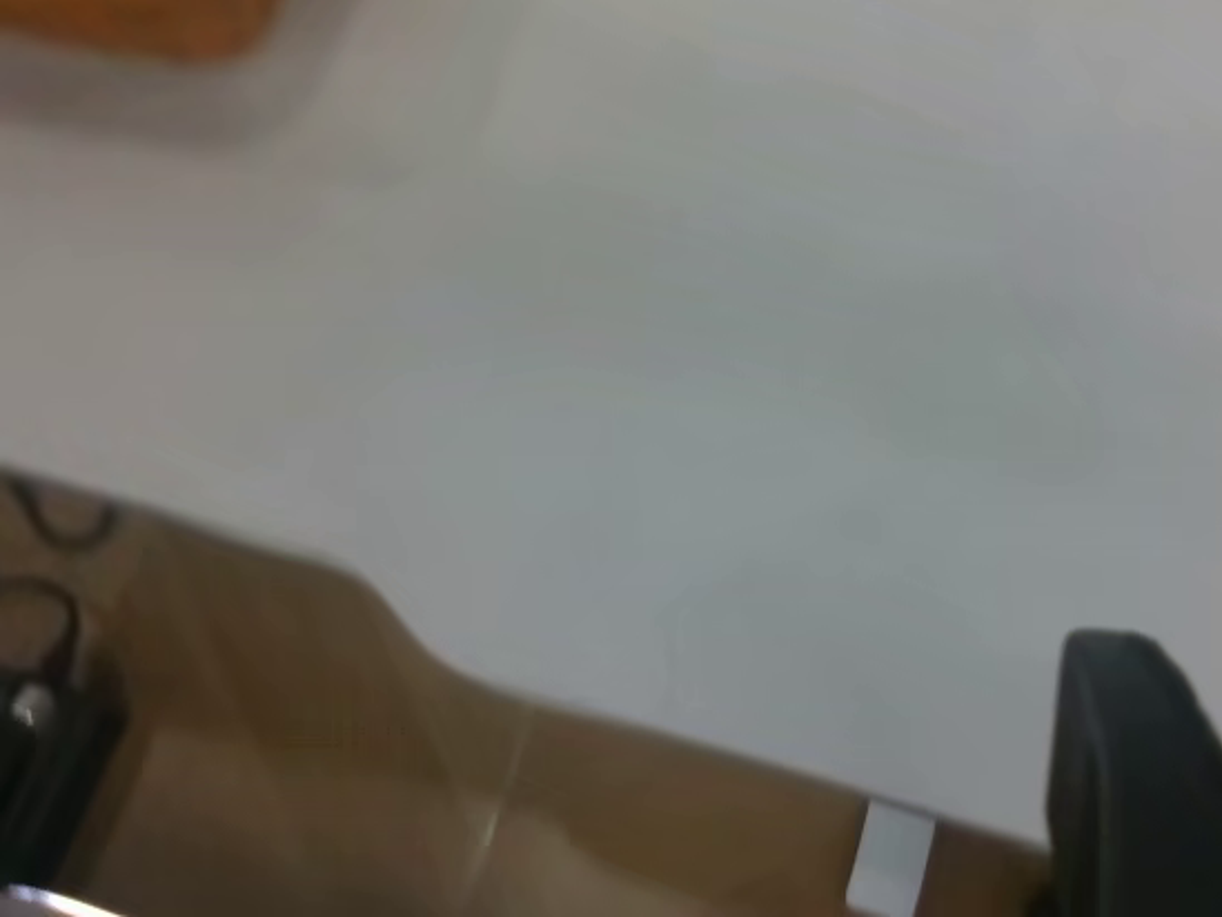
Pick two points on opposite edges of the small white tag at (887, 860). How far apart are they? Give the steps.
Physical size ≈ 2.2 cm
Edges: (855, 853), (925, 870)
Size in pixels = √((925 - 855)² + (870 - 853)²) = 72 px
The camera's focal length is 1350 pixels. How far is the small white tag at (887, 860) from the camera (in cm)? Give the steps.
Distance = focal length · physical size / size in pixels = 1350 · 2.2 / 72 = 41.3 cm
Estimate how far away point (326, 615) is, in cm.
44.5
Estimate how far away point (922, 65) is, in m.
0.54
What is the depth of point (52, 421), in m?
0.47
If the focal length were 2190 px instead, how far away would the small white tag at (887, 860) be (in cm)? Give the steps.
Distance = focal length · physical size / size in pixels = 2190 · 2.2 / 72 = 66.9 cm
